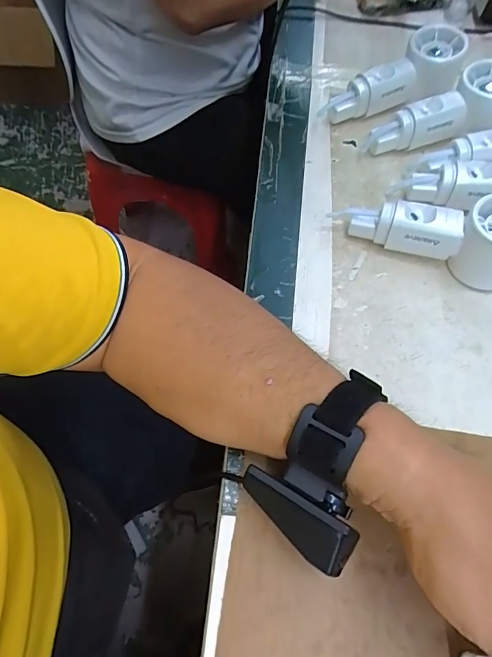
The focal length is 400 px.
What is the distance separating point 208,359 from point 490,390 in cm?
22.3

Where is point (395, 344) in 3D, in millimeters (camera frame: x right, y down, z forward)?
(120, 13, 323)

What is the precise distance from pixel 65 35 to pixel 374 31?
45.5 cm

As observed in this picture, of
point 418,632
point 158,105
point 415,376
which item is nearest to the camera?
point 418,632

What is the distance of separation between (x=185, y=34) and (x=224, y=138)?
7.31 inches

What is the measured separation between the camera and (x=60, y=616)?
0.328m

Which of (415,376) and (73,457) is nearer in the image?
(415,376)

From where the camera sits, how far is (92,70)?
61.2cm

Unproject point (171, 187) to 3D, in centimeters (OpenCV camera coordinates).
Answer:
(-15.3, -29.1, 82.6)

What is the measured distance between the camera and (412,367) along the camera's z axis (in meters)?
0.314

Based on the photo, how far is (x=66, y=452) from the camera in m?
0.430

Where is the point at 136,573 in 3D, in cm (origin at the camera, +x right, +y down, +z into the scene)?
(-24.1, 53.8, 88.1)

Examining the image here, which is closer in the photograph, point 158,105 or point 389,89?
point 389,89

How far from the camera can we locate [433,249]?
0.337m

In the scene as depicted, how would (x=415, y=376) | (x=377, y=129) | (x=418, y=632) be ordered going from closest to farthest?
(x=418, y=632)
(x=415, y=376)
(x=377, y=129)

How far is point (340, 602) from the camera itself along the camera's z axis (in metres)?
0.244

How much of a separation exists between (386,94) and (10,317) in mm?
414

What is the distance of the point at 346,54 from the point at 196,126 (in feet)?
0.812

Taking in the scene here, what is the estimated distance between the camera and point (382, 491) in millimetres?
198

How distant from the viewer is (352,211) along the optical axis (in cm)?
34.9

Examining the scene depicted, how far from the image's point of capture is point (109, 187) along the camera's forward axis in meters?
0.884

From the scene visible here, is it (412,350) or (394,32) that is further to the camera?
(394,32)

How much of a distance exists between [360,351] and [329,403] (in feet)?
0.373
